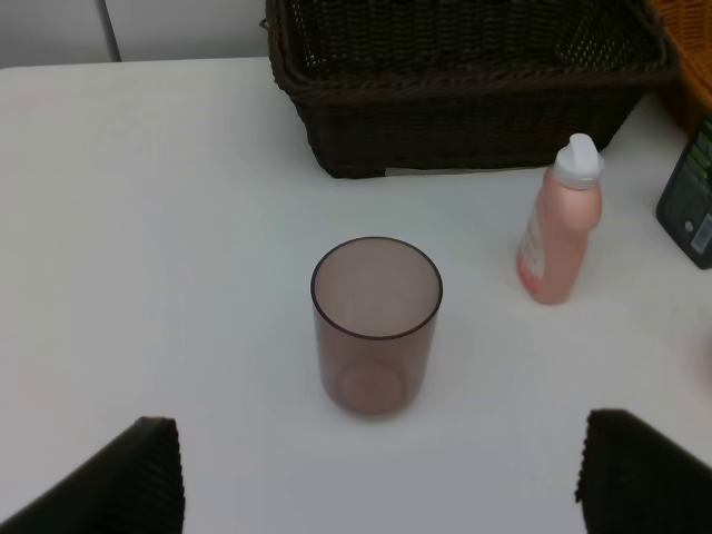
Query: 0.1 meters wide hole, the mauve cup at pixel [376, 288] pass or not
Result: yep
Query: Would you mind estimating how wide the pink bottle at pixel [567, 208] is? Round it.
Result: 0.04 meters
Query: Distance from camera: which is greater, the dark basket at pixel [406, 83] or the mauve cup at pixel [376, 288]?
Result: the dark basket
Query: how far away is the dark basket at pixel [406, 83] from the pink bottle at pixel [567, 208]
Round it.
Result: 0.14 meters
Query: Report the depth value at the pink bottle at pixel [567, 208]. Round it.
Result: 0.41 meters
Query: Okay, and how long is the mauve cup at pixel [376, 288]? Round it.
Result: 0.11 meters
